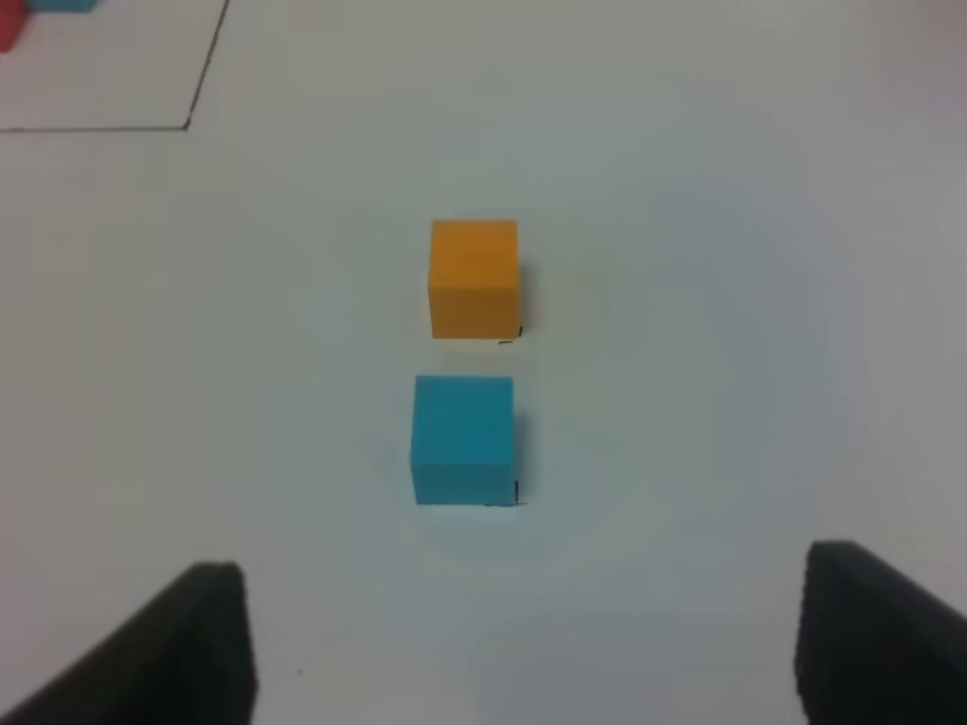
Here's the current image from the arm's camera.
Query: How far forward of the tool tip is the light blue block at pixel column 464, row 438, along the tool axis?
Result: Around 0.229 m forward.
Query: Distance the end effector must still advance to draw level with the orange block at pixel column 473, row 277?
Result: 0.297 m in the pointing direction.
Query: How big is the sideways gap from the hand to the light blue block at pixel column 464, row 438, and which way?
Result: Probably 0.004 m to the left.
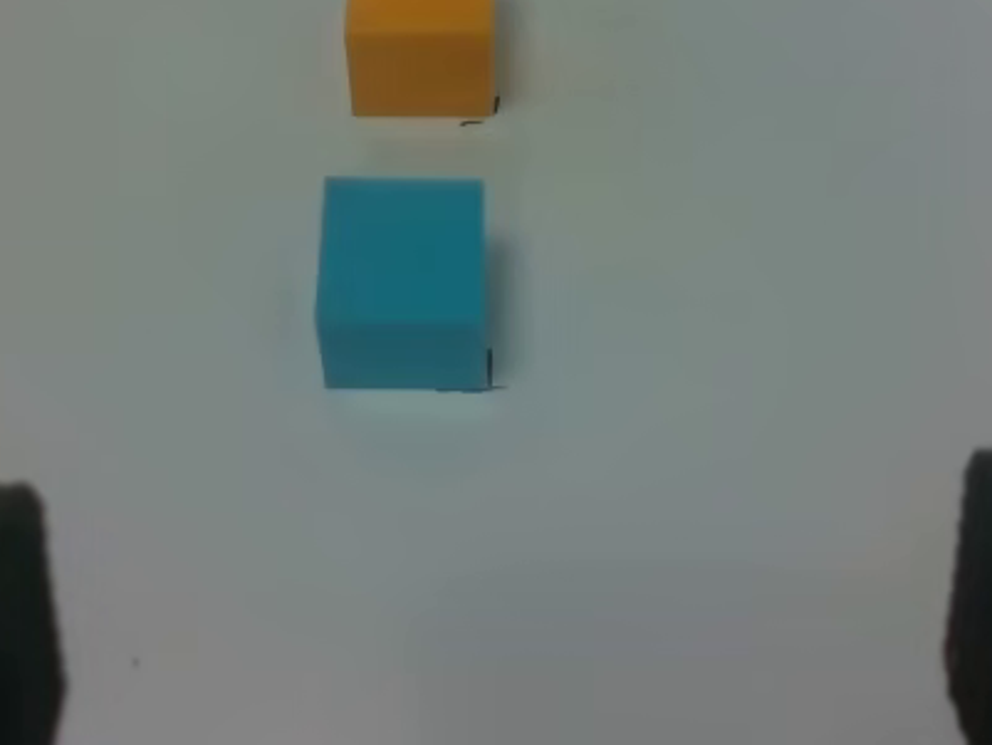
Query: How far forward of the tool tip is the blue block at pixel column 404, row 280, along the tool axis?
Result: Around 0.229 m forward.
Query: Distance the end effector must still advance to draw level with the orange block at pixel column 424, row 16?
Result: 0.297 m in the pointing direction.
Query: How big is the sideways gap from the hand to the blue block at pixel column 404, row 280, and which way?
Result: Probably 0.004 m to the left.
